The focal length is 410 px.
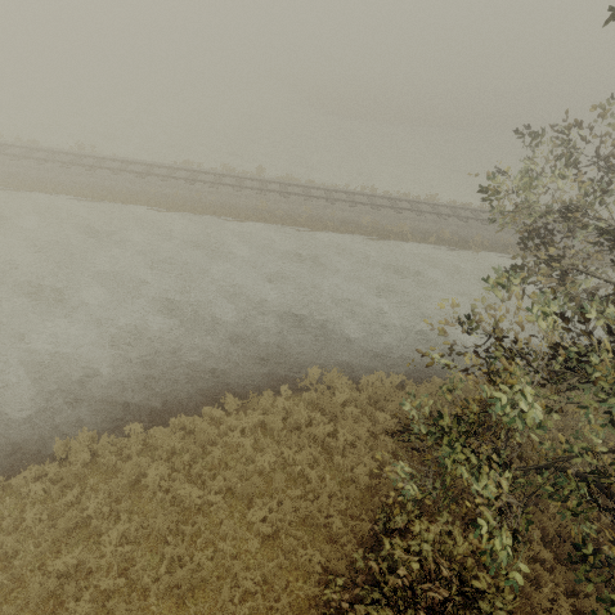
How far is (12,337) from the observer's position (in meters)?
13.4

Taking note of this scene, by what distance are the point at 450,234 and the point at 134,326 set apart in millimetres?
18448

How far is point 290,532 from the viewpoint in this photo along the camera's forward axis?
991 centimetres

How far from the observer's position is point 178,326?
49.3 feet

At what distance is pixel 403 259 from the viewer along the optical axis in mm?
22297

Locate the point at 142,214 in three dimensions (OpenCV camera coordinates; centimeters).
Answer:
(-893, -508, 2159)

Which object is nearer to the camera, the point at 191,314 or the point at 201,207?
the point at 191,314

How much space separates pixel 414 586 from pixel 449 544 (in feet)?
4.59

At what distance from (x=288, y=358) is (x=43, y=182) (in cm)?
1767

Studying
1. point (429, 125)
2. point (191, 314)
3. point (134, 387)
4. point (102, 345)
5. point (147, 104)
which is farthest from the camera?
point (429, 125)

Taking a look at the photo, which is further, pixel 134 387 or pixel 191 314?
pixel 191 314

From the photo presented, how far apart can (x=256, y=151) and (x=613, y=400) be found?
1263 inches

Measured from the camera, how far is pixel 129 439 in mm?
10494

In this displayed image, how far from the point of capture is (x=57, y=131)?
1185 inches

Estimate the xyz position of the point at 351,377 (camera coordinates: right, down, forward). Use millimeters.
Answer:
(1495, 2334, 14342)

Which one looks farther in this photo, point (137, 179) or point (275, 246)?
point (137, 179)

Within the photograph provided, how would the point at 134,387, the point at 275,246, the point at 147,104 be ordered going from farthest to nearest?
the point at 147,104 → the point at 275,246 → the point at 134,387

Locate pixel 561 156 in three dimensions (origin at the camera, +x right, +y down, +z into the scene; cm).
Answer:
(615, -369, 990)
